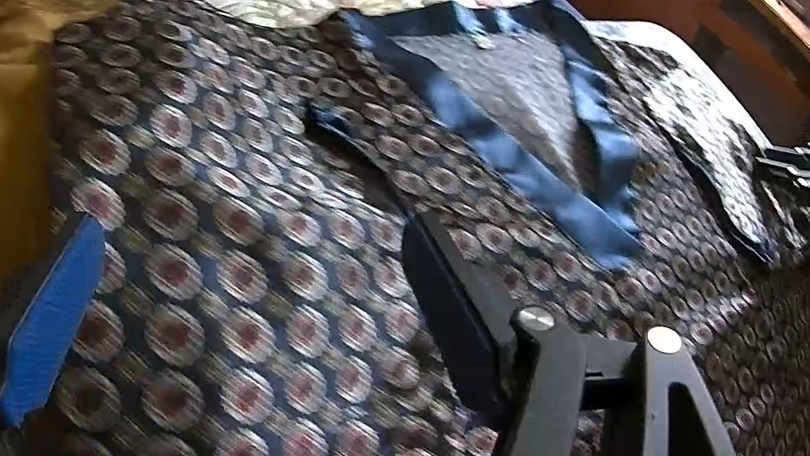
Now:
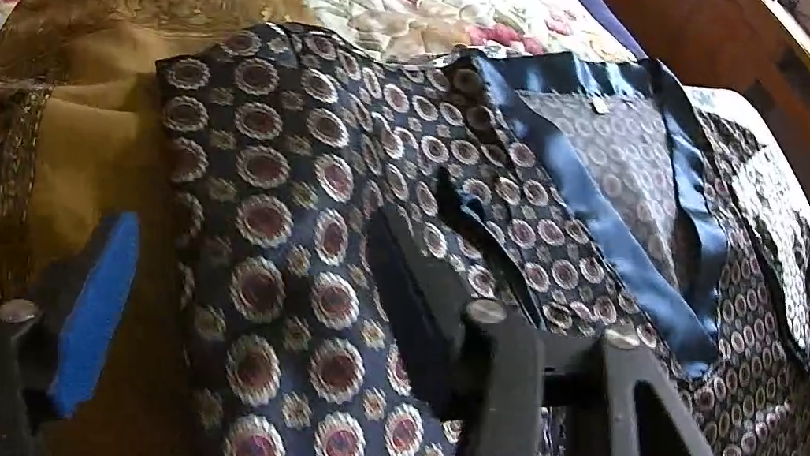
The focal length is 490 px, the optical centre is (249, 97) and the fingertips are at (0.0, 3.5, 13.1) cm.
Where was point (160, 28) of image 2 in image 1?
[59, 11]
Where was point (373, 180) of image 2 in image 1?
[220, 95]
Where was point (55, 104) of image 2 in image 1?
out of view
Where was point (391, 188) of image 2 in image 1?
[243, 106]
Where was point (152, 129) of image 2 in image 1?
[45, 73]
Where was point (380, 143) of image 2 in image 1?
[235, 74]
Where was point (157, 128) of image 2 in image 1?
[48, 71]
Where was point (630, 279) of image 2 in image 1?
[521, 183]
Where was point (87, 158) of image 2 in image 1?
out of view
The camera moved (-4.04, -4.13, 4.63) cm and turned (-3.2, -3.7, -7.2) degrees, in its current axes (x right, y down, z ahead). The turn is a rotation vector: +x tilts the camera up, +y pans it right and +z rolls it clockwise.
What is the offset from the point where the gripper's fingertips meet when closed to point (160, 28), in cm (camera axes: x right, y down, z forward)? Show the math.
In image 1: (59, 11)
Lens distortion: too large to triangulate
Estimated depth: about 19.2 cm
Right of the camera = (x - centre x) * depth / focal length = (160 - 249) * 19.2 / 490 = -3.5 cm
Down from the camera = (y - centre y) * depth / focal length = (28 - 97) * 19.2 / 490 = -2.7 cm
Offset = (right, down, depth) - fingertips = (-3.5, -2.7, 19.2) - (0.0, 3.5, 13.1) = (-3.5, -6.2, 6.1) cm
Is that point where the fingertips would close? no
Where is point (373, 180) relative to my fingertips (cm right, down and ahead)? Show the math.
In image 1: (220, 95)
Lens distortion: small
With the camera's turn undone = (220, 95) rotated by (3.2, 3.7, 7.2) degrees = (254, 66)
Parallax in x = 254 - 373 = -119 px
Pixels from centre = 254 - 249 = 5 px
Depth = (focal length * move right - pixels from centre * move ahead) / parallax = (490 * (-4.04) - 5 * 4.63) / (-119) = (-1979.6 - 23.15) / (-119) = -2002.75 / (-119) = 16.8 cm
Right of the camera: about 4.4 cm
Down from the camera: about 2.9 cm
Offset = (right, down, depth) - fingertips = (4.4, 2.9, 16.8) - (0.0, 3.5, 13.1) = (4.4, -0.6, 3.7) cm
Is that point where the fingertips would close? no
